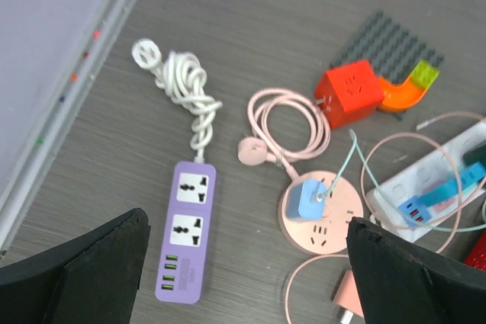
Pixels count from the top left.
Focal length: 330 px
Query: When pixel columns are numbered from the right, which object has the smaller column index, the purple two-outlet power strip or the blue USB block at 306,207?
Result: The blue USB block
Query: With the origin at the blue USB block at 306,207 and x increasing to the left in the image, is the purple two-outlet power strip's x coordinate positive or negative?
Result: Positive
